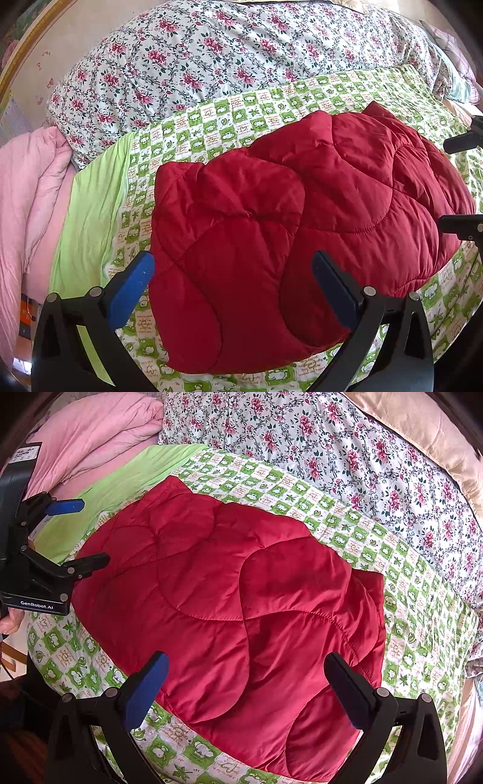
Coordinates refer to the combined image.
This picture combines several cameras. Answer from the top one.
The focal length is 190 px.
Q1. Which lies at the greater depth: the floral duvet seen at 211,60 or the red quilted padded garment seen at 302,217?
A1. the floral duvet

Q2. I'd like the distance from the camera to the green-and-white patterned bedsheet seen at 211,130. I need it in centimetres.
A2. 45.3 centimetres or so.

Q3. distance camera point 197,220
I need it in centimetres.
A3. About 21.6 centimetres from the camera.

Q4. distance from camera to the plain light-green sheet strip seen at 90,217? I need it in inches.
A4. Roughly 16.8 inches.

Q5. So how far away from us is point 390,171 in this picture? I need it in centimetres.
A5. It's roughly 16.5 centimetres from the lens.

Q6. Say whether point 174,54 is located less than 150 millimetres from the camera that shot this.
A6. no

